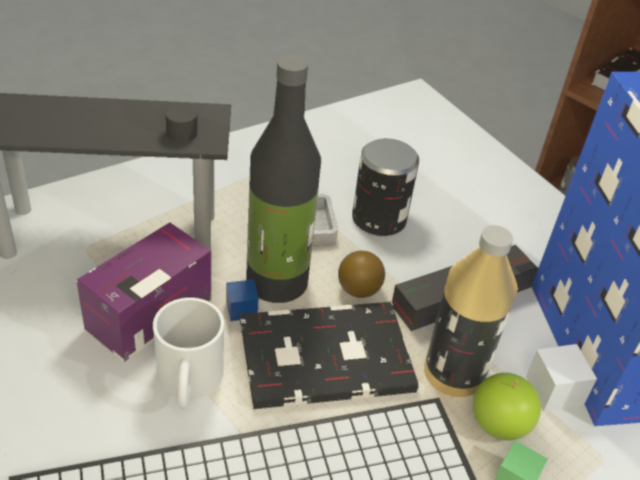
Measure the bottle at (472,316) to pixel (146,463), straight line.
(a) 538 mm
(b) 841 mm
(c) 344 mm
(d) 220 mm
Answer: c
I'm wondering how far pixel (210,442) is from pixel (249,419).
(a) 253 mm
(b) 26 mm
(c) 55 mm
(d) 118 mm
Answer: c
I want to know how far the bottle at (472,316) is from the camera.
(a) 411 mm
(b) 801 mm
Answer: b
